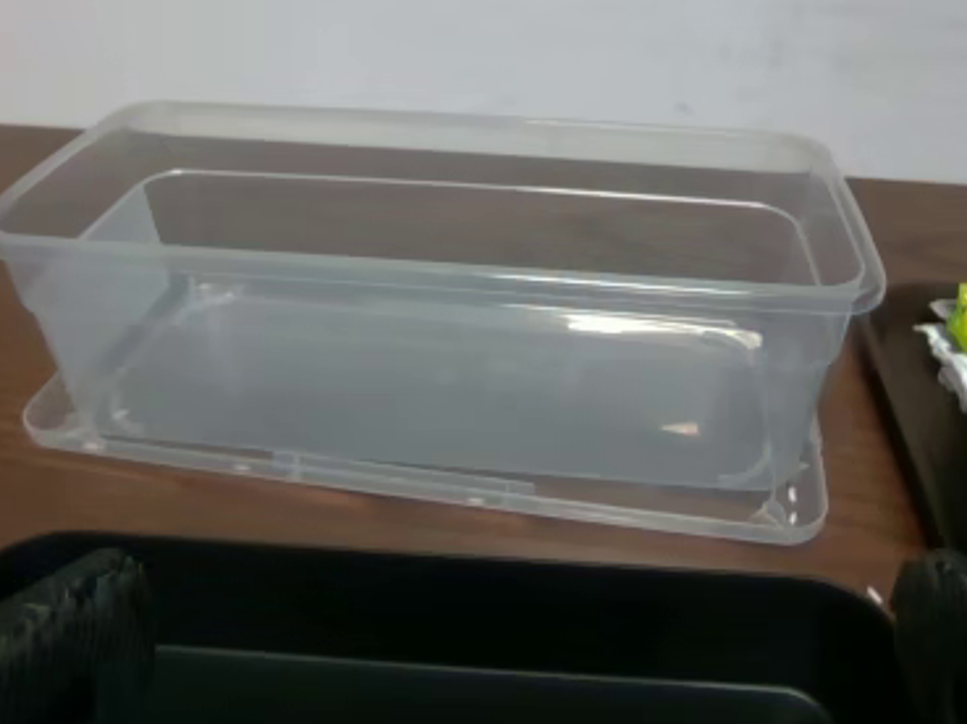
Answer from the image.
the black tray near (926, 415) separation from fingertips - 0.32 m.
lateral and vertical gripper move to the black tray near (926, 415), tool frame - 0.17 m right, 0.14 m down.
